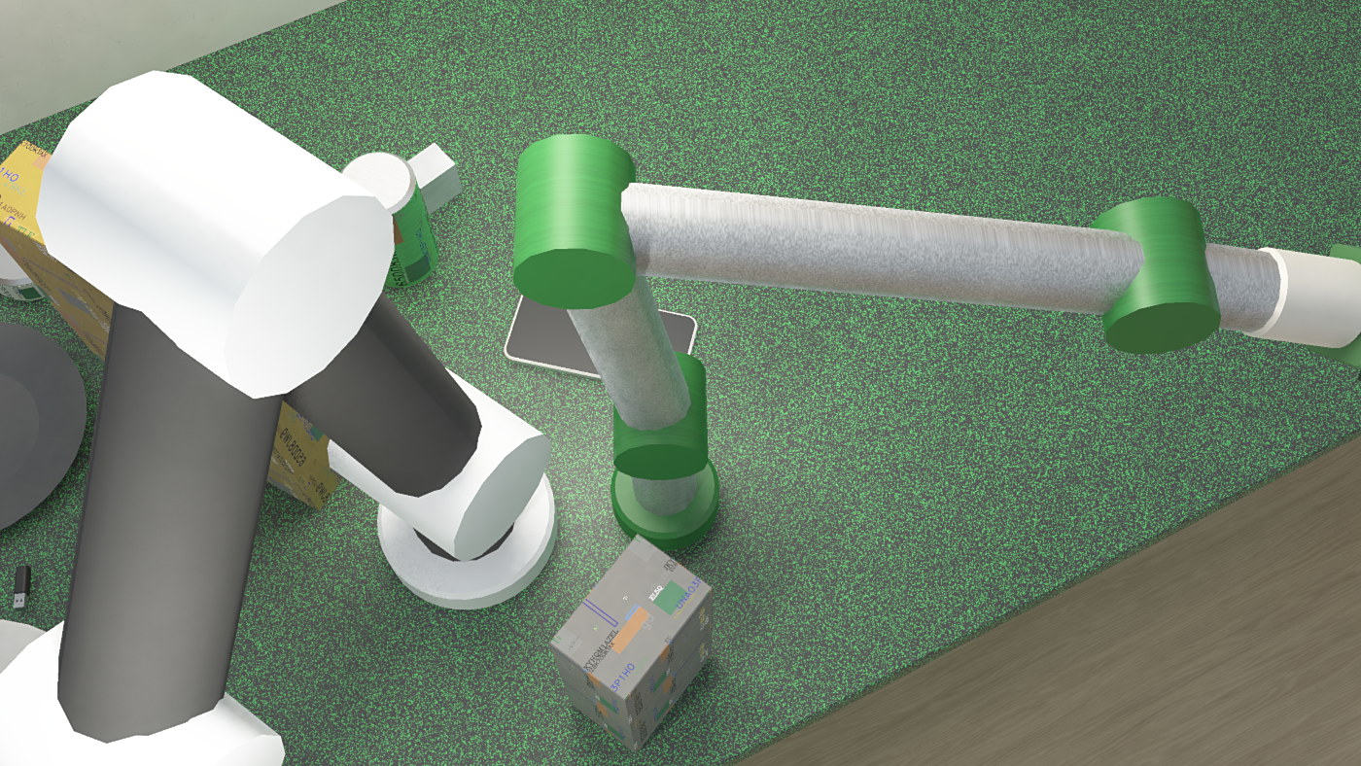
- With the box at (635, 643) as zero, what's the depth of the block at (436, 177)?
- 32.1 centimeters
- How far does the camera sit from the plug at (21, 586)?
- 113.4 centimeters
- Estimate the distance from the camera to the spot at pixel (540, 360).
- 121.9 centimeters
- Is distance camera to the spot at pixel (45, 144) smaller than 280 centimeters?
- yes
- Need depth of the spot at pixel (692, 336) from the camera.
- 122.7 centimeters
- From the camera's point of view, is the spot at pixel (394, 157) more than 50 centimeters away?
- yes
